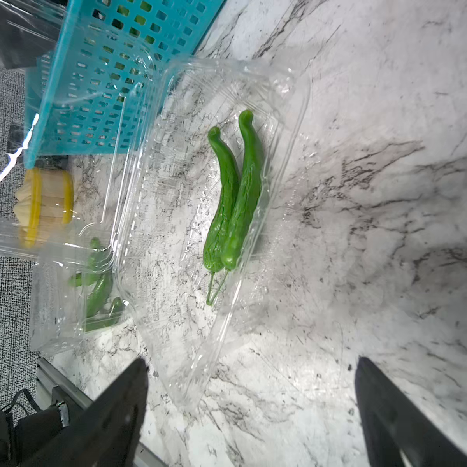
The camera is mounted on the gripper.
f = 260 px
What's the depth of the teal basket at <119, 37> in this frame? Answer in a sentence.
The teal basket sits about 21.2 cm away.
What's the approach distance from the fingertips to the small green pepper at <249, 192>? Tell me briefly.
Approx. 10.0 cm.
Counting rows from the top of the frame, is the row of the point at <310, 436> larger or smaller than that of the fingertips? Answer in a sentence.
The row number is larger for the point at <310, 436>.
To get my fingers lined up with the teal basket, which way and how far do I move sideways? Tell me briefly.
10.8 cm to the left.
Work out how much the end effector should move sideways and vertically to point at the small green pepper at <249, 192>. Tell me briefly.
About 0.2 cm to the left and 3.0 cm up.
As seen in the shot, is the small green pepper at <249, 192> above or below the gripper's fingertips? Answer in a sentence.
In the shot, the small green pepper at <249, 192> is above the gripper's fingertips.
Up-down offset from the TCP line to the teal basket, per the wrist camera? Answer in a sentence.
Go 12.0 cm up.
